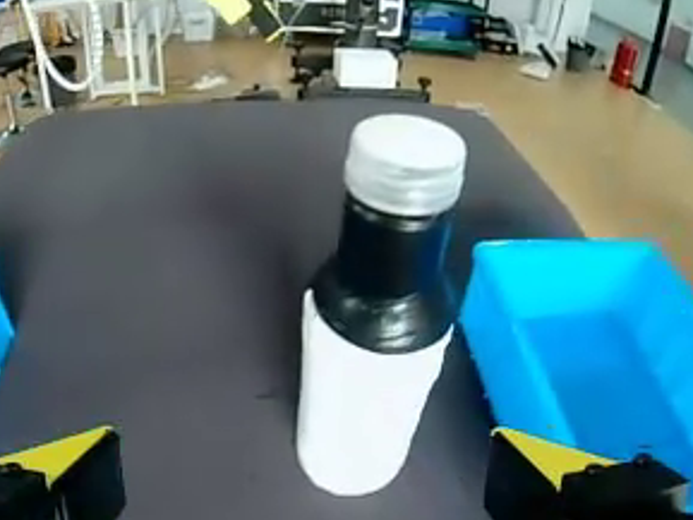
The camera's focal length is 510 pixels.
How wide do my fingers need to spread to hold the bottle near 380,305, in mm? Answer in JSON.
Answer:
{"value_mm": 59}
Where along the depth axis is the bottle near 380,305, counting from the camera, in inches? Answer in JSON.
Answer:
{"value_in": 7.3}
